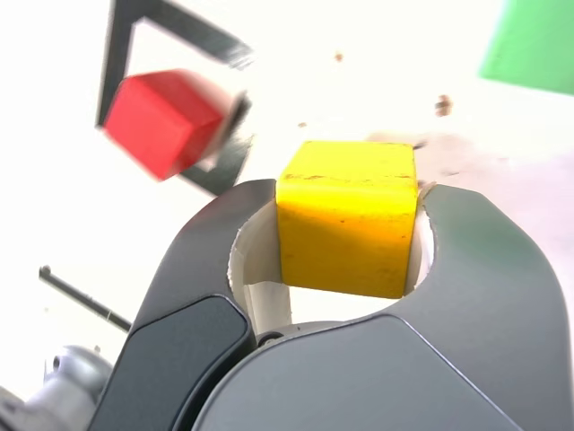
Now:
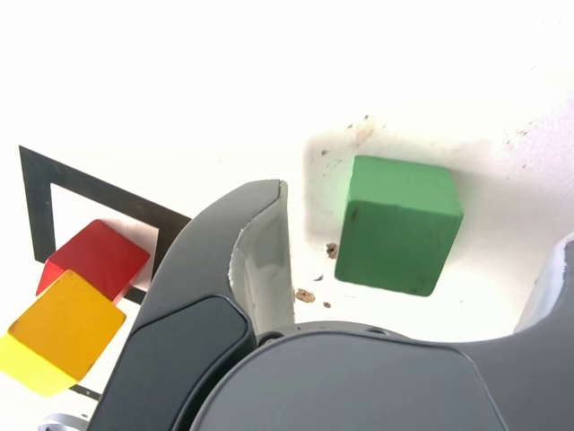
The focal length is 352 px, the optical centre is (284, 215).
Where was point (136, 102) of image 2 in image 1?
out of view
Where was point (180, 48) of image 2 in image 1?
out of view
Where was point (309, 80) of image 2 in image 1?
out of view
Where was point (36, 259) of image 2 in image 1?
[96, 126]
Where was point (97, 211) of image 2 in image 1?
[181, 57]
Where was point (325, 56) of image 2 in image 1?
out of view
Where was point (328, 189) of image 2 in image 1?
[457, 18]
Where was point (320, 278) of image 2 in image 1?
[419, 147]
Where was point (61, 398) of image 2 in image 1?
[77, 323]
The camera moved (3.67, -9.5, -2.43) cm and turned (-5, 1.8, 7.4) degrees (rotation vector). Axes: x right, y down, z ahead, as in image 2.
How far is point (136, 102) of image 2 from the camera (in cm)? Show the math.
In image 1: out of view, so can't triangulate
Depth by eye: about 16.6 cm
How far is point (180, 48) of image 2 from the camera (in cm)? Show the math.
In image 1: out of view, so can't triangulate
Depth by eye: about 14.8 cm
